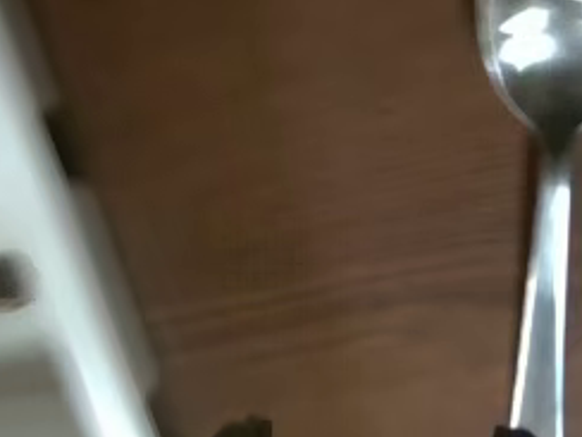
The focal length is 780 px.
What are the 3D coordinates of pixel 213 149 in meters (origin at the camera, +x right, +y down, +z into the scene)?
(-0.024, -0.022, 0.247)

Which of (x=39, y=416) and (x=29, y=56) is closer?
(x=29, y=56)

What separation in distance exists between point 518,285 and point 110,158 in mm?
137

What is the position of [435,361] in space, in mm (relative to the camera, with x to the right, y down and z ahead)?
(47, 46, 247)

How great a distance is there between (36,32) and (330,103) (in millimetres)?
99

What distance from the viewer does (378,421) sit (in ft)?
0.860

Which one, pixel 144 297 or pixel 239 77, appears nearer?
pixel 239 77

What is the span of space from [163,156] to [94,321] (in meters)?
0.060

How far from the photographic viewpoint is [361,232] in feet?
0.787

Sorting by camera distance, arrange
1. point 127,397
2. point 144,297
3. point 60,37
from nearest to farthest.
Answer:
1. point 127,397
2. point 60,37
3. point 144,297

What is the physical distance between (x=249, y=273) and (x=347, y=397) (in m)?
0.053

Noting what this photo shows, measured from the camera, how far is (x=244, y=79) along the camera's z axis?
0.771ft

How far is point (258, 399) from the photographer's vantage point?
10.82 inches

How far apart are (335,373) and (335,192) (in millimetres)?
64

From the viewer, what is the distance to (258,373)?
27.1cm

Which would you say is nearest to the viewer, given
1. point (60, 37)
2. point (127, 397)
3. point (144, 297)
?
point (127, 397)

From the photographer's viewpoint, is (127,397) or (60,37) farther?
(60,37)

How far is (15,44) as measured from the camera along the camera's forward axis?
9.76 inches

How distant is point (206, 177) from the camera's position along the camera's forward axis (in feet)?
0.823

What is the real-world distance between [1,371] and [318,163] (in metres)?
0.150

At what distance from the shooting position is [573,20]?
0.185m

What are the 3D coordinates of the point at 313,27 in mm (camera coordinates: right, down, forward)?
(7, -55, 222)

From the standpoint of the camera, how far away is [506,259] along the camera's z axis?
22.7 centimetres
